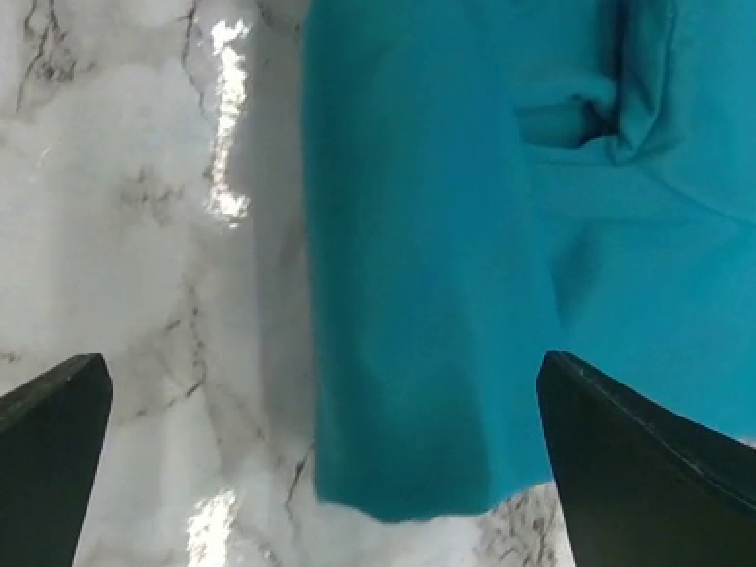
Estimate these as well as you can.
Need the left-right offset of the t-shirt at (424, 366) wrt the fingertips. A rough figure will do. Use a full sentence.

Laterally, the t-shirt at (424, 366) lies away from the gripper tips by 1 in right.

